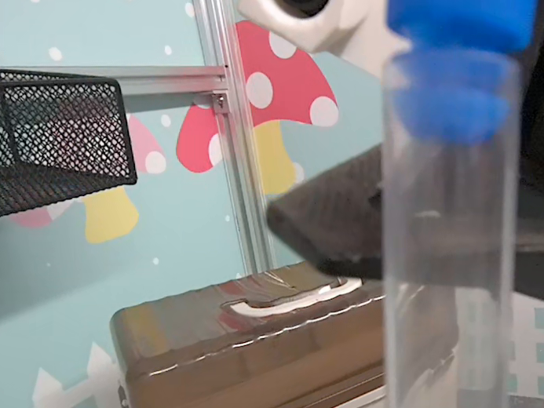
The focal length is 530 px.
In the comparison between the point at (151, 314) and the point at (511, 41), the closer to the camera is the point at (511, 41).
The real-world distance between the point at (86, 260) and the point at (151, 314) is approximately 0.19m.
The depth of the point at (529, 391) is 0.67m.
